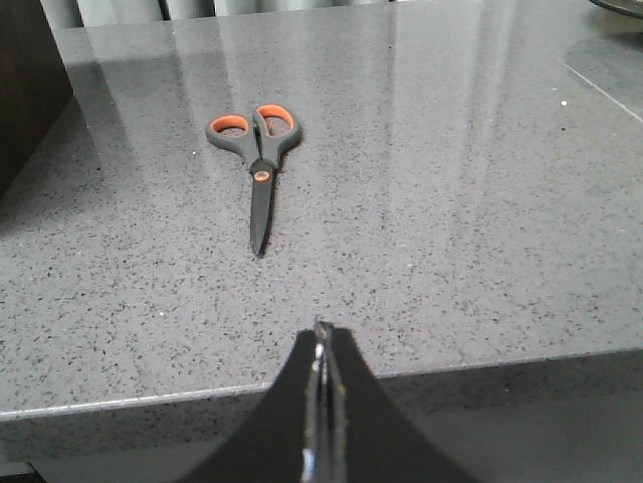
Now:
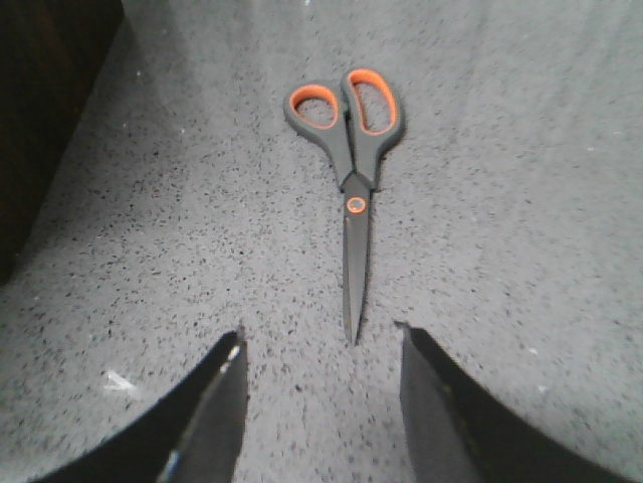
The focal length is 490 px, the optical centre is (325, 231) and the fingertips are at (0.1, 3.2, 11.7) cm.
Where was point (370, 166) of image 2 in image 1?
[273, 153]
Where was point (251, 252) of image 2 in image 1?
[175, 215]
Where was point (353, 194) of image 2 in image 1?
[259, 170]
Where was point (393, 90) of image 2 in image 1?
[293, 114]
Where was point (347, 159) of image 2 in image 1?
[255, 152]
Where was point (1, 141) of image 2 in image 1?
out of view
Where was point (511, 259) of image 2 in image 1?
[385, 198]
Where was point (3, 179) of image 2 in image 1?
out of view
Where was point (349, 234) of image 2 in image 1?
[255, 193]
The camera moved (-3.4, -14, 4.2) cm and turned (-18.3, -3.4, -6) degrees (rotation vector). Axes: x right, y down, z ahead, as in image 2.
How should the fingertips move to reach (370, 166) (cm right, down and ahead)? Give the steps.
Match in image 1: (273, 153)
Lens distortion: small
With the camera's turn undone = (273, 153) rotated by (18.3, 3.4, 6) degrees = (316, -26)
Parallax in y = -26 − 166 = -192 px
Pixels from centre = -26 − 231 = -257 px
Depth = (focal length × move down − pixels from centre × move ahead) ÷ parallax = (490 × (-14) − (-257) × 4.2) ÷ (-192) = (-6860 − (-1079.4)) ÷ (-192) = -5780.6 ÷ (-192) = 30.1 cm
Right of the camera = (x − centre x) × depth ÷ focal length = (370 − 325) × 30.1 ÷ 490 = 2.8 cm
Down from the camera = (y − centre y) × depth ÷ focal length = (166 − 231) × 30.1 ÷ 490 = -4.0 cm
Offset = (right, down, depth) − fingertips = (2.8, -4.0, 30.1) − (0.1, 3.2, 11.7) = (2.7, -7.2, 18.4) cm
Between the fingers? no
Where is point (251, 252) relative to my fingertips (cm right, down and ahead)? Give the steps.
Match in image 1: (175, 215)
Lens distortion: small
With the camera's turn undone = (175, 215) rotated by (18.3, 3.4, 6) degrees = (208, 37)
Parallax in y = 37 − 252 = -215 px
Pixels from centre = 37 − 231 = -194 px
Depth = (focal length × move down − pixels from centre × move ahead) ÷ parallax = (490 × (-14) − (-194) × 4.2) ÷ (-215) = (-6860 − (-814.8)) ÷ (-215) = -6045.2 ÷ (-215) = 28.1 cm
Right of the camera = (x − centre x) × depth ÷ focal length = (251 − 325) × 28.1 ÷ 490 = -4.2 cm
Down from the camera = (y − centre y) × depth ÷ focal length = (252 − 231) × 28.1 ÷ 490 = 1.2 cm
Offset = (right, down, depth) − fingertips = (-4.2, 1.2, 28.1) − (0.1, 3.2, 11.7) = (-4.3, -2.0, 16.4) cm
Between the fingers? no
